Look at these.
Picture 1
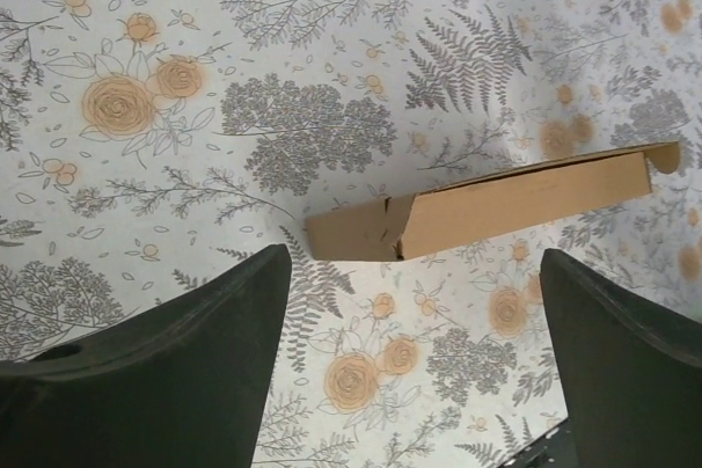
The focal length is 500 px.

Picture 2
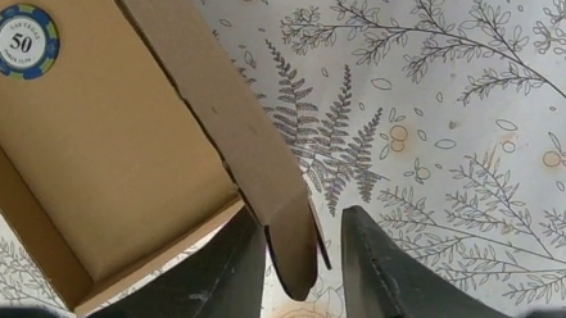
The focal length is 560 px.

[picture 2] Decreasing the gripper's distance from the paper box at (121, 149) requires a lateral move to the left.
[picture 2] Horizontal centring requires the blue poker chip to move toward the right.
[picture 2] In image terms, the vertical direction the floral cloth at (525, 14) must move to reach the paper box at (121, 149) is down.
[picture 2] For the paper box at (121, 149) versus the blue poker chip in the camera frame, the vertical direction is down.
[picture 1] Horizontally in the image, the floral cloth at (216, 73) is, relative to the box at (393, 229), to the left.
